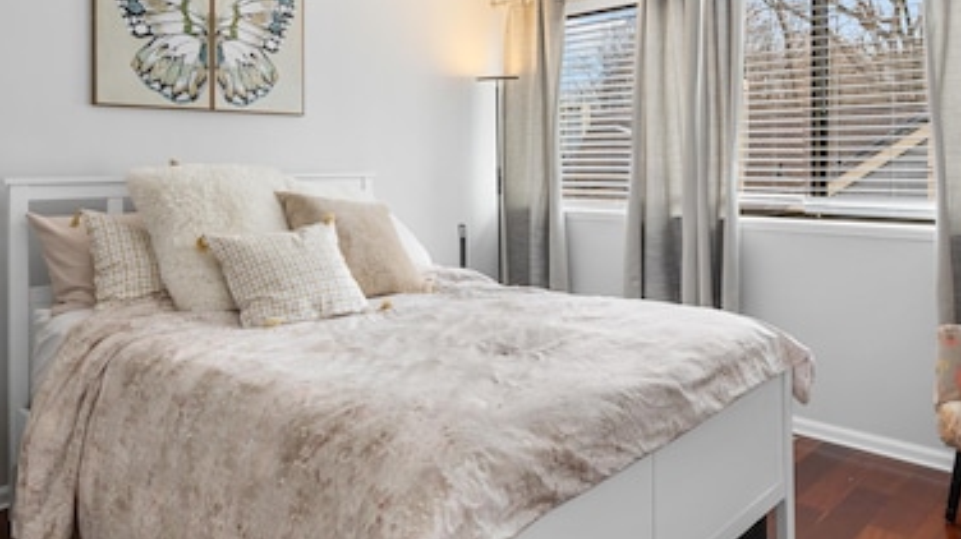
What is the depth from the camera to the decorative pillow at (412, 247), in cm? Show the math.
Opposite edges: (391, 214), (431, 271)
Physical size across the view: about 30.0 cm
Apparent size = sqrt((431 - 391)^2 + (271 - 214)^2) = 70 px
Focal length: about 750 px
Distance = focal length * physical size / apparent size = 750 * 30.0 / 70 = 321.4 cm
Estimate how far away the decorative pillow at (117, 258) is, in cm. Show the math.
Opposite edges: (112, 213), (131, 302)
Physical size across the view: about 31.4 cm
Apparent size = sqrt((131 - 112)^2 + (302 - 213)^2) = 91 px
Distance = focal length * physical size / apparent size = 750 * 31.4 / 91 = 258.8 cm
